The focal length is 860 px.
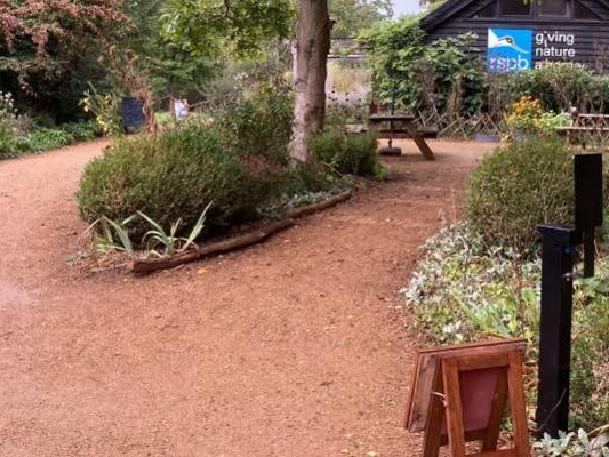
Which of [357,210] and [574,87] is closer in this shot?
[357,210]

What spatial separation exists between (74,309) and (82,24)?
1442 centimetres

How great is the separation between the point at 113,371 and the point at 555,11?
19.7 metres

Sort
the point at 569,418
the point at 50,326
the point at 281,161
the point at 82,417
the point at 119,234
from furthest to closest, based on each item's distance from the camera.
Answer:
the point at 281,161 > the point at 119,234 > the point at 50,326 > the point at 82,417 > the point at 569,418

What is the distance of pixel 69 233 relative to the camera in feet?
28.8

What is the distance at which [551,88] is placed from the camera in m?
20.9

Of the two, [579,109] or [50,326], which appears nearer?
[50,326]

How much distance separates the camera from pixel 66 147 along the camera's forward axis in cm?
1723

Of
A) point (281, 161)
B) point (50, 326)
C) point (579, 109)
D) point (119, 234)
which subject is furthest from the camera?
point (579, 109)

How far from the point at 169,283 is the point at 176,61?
18856mm

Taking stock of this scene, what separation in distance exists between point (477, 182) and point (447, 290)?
1.36 m

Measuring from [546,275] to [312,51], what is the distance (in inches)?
303

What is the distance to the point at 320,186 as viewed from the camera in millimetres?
10076

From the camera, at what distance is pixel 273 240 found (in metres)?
8.18

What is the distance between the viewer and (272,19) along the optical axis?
40.8 feet

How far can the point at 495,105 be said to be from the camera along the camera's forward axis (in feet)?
66.3

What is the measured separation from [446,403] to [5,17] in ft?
55.1

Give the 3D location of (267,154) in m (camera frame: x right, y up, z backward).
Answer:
(-0.38, 0.78, -9.08)

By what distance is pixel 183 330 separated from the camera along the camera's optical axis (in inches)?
237

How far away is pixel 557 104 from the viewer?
2109 centimetres

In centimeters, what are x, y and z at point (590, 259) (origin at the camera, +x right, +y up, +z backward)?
(140, -15, -420)

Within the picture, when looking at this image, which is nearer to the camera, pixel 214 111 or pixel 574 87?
pixel 214 111

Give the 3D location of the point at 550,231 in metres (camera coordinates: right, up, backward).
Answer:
(1.07, -0.01, -3.72)
